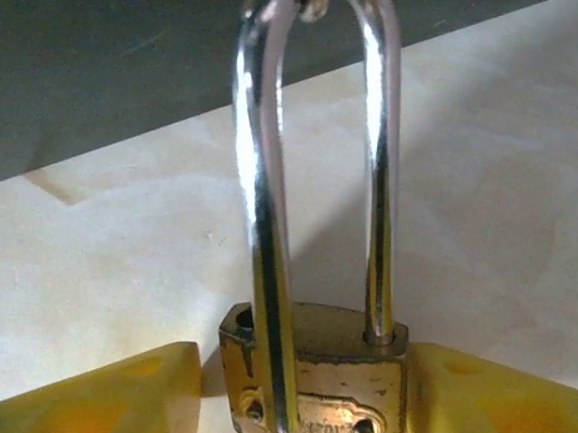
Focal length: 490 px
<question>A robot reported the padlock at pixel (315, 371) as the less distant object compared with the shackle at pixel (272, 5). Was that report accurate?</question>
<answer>no</answer>
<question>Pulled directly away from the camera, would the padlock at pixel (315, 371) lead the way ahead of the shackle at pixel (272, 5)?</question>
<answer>yes</answer>
